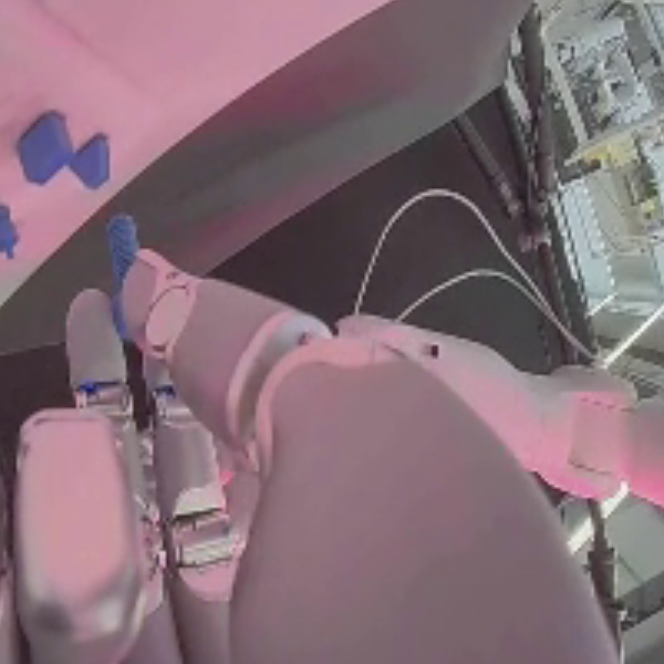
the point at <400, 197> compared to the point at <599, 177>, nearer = point at <400, 197>
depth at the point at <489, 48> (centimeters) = 45
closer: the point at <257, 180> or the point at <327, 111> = point at <327, 111>
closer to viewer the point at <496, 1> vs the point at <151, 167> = point at <151, 167>
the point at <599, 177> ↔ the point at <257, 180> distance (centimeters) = 374
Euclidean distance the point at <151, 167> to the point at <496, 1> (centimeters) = 30
